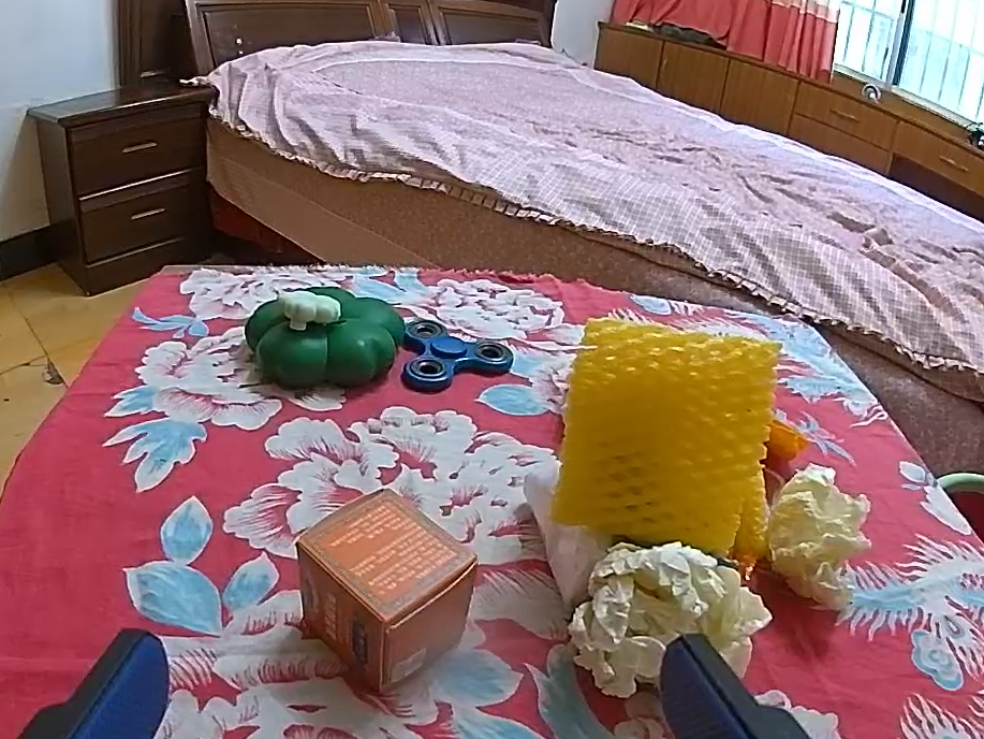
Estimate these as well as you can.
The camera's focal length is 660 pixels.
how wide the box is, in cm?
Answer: 7 centimeters
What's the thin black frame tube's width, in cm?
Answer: I can't spot any thin black frame tube.
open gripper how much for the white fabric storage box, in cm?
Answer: The camera can't see the white fabric storage box from here.
